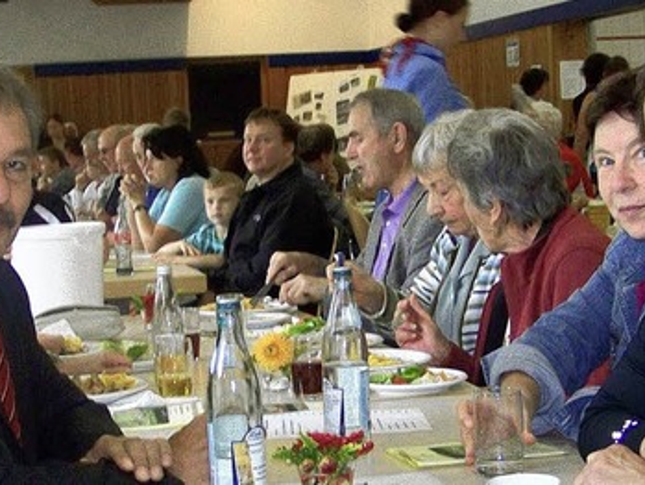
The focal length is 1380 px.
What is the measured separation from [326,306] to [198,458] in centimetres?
146

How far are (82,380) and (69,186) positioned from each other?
8.11 metres

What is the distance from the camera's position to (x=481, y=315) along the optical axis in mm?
3501

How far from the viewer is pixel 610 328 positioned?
110 inches

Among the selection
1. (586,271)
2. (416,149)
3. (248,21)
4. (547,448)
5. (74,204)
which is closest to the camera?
(547,448)

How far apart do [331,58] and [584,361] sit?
14.2 meters

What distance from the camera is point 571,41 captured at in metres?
11.6

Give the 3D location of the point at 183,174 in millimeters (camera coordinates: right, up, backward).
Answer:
(-771, 376, -7667)

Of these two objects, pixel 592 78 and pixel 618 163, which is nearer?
pixel 618 163

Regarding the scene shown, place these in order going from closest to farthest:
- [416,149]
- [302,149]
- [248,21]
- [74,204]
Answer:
[416,149] → [302,149] → [74,204] → [248,21]

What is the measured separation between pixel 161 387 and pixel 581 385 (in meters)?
0.91

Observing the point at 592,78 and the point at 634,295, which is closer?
the point at 634,295

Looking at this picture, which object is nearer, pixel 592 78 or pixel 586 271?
pixel 586 271

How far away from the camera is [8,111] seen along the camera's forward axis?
8.00ft

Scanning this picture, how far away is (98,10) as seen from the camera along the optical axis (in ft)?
52.4

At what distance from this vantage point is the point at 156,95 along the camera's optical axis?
16286 mm

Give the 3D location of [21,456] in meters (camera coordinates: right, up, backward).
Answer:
(-0.52, -0.37, -2.37)

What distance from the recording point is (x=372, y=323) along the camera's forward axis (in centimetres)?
393

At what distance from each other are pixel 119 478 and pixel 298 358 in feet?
2.76

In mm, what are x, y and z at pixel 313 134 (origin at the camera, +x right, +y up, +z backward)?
(-55, 639, -8191)

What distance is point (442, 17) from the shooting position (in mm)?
5858

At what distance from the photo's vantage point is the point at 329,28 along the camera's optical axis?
16.8 m

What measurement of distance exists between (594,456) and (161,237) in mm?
5370
